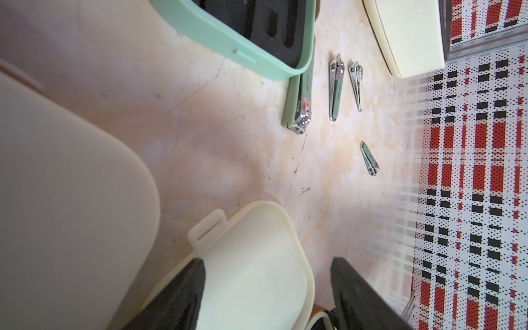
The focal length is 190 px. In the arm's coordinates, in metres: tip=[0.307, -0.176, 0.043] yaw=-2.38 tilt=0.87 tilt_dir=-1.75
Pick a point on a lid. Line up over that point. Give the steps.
Lid: pixel (254, 265)
Where the gripper would land: (234, 249)
Offset right in the image ~ 0.017 m
Offset up in the image ~ -0.016 m
Image right, in the arm's axes = (cos(yaw), sin(yaw)) = (cos(-2.38), sin(-2.38)) = (-0.724, -0.690)
Image up, in the arm's axes = (-sin(yaw), cos(yaw)) = (0.690, -0.724)
Move = offset right * image right + offset up * image up = 0.017 * (-0.724, -0.690) + (-0.016) * (0.690, -0.724) = (-0.023, 0.000) m
Target = tip + move = (0.307, -0.176) + (-0.023, 0.000) = (0.284, -0.176) m
Distance to move = sqrt((-0.023)**2 + 0.000**2) = 0.023 m
Already lined up (within 0.02 m)? 0.023 >= 0.02, so no
